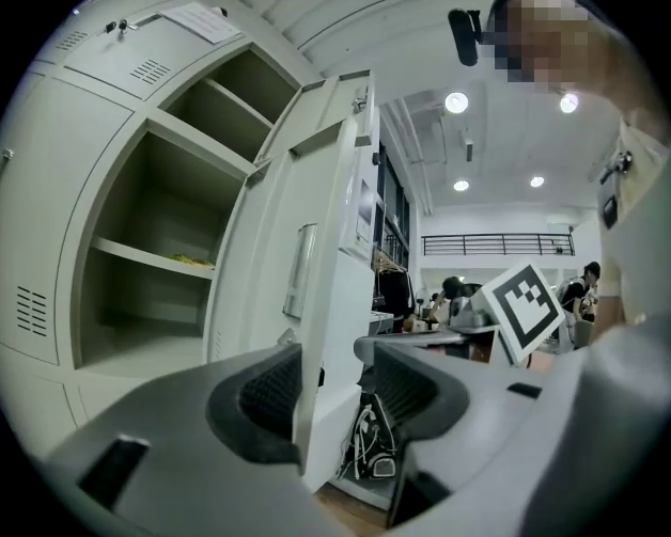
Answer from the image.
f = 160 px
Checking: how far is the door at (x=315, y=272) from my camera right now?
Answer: 12.3 cm
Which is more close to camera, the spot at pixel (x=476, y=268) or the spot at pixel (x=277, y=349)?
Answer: the spot at pixel (x=277, y=349)
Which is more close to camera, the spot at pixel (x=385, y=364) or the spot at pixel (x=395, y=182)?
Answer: the spot at pixel (x=385, y=364)
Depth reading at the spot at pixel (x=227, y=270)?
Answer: 26.0 cm
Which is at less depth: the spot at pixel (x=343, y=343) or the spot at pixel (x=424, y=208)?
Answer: the spot at pixel (x=343, y=343)
